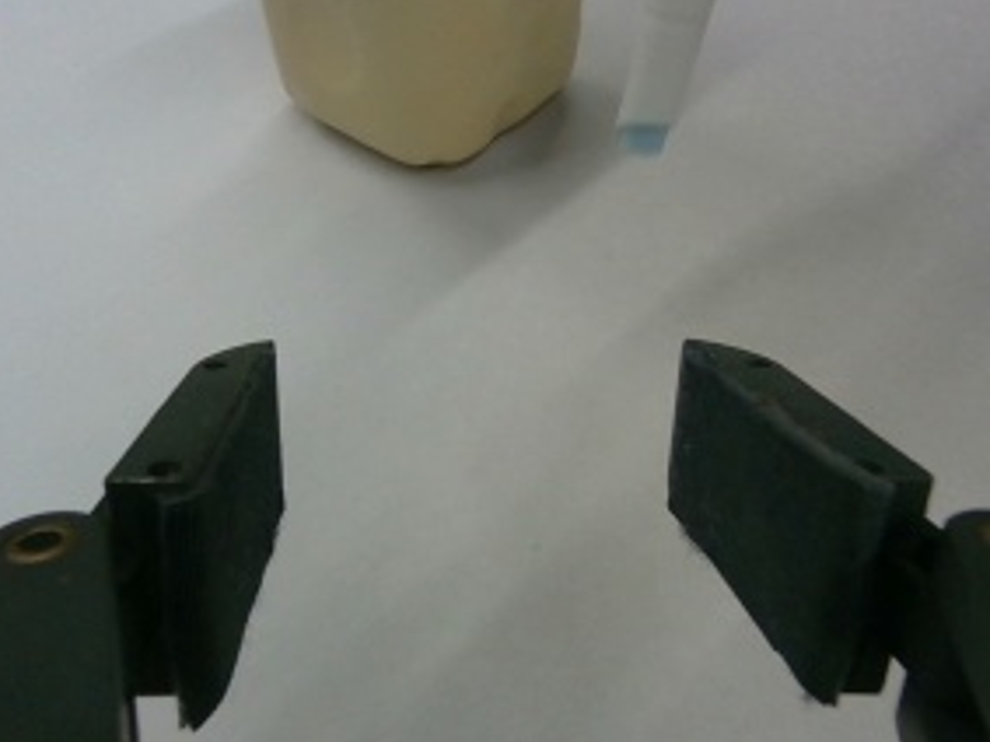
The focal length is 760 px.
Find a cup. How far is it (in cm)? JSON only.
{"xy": [428, 29], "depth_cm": 19.9}
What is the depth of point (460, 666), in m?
0.15
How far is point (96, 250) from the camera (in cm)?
23.8
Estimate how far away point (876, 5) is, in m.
0.29
